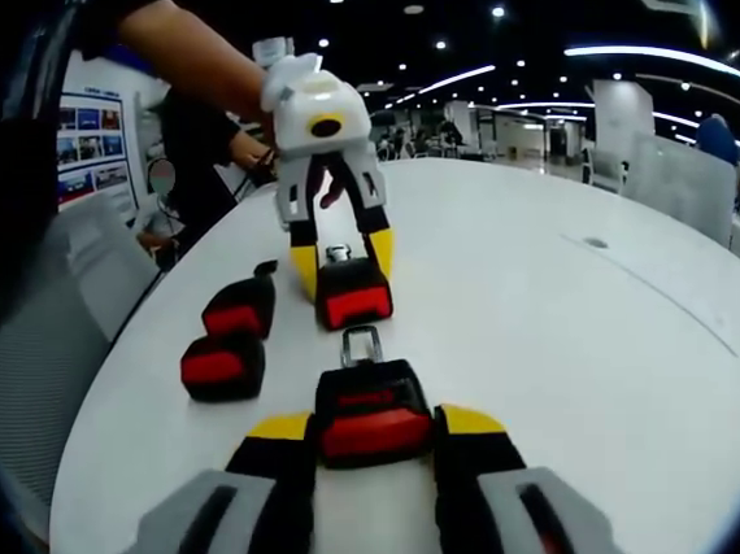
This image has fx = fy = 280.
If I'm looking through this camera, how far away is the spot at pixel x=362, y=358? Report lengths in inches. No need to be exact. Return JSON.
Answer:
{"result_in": 6}
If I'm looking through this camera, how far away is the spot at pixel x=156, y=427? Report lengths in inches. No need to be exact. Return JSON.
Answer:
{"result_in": 5}
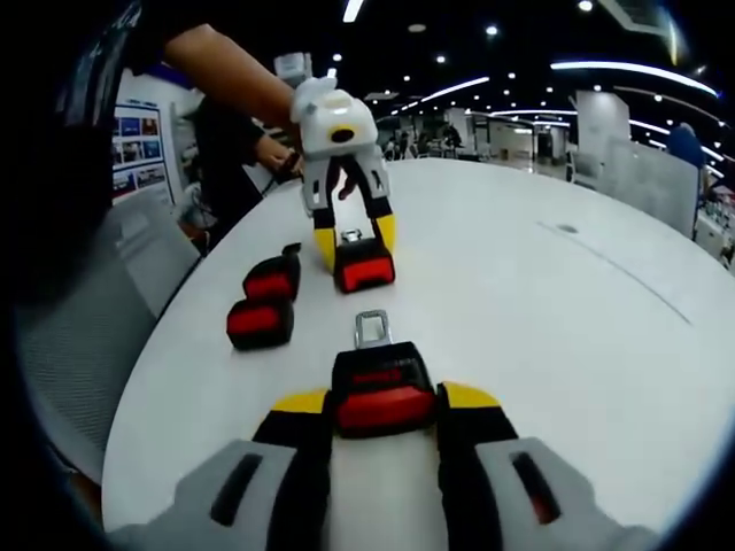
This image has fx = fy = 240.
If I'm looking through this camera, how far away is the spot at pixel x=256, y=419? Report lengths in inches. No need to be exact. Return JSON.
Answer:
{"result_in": 5}
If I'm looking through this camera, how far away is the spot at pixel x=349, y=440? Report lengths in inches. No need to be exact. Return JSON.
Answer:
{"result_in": 4}
